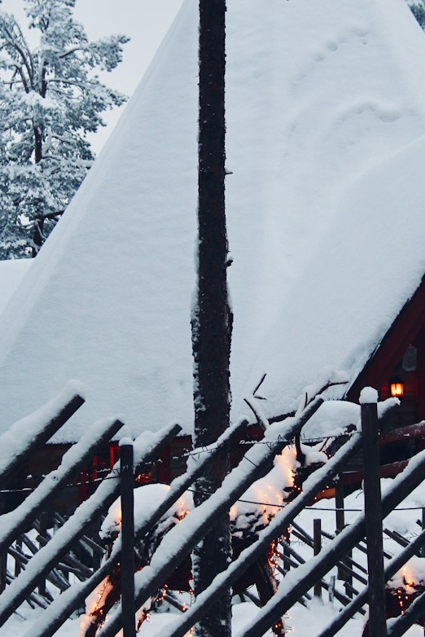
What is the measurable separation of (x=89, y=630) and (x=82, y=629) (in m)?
0.10

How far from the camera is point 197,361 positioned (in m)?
6.82

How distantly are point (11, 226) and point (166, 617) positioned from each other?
74.5 feet

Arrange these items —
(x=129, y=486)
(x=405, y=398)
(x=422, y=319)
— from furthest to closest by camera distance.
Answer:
(x=405, y=398)
(x=422, y=319)
(x=129, y=486)

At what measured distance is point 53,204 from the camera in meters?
30.0

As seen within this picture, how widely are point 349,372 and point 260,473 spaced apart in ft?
22.2

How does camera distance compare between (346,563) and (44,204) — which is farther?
(44,204)

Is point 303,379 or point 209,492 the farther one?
point 303,379

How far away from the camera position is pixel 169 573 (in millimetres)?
4580

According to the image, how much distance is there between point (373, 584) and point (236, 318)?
9999 mm

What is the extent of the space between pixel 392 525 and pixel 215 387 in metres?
2.77

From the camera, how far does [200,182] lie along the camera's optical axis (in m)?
6.94

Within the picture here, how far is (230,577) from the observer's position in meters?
4.62

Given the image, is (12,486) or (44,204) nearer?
(12,486)

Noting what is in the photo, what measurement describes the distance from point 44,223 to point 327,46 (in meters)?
14.7

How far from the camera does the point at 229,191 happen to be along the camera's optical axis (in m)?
15.9

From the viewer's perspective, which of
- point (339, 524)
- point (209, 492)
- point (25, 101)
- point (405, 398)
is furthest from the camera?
point (25, 101)

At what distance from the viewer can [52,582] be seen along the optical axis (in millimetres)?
11653

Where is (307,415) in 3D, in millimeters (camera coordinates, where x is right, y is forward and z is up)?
(485, 5058, -492)

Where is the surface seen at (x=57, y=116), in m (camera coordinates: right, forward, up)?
(-4.68, 30.27, 6.13)

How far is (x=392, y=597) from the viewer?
538 cm

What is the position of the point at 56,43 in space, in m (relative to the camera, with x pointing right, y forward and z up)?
(-4.90, 31.45, 8.67)

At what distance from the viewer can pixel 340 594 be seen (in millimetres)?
10413
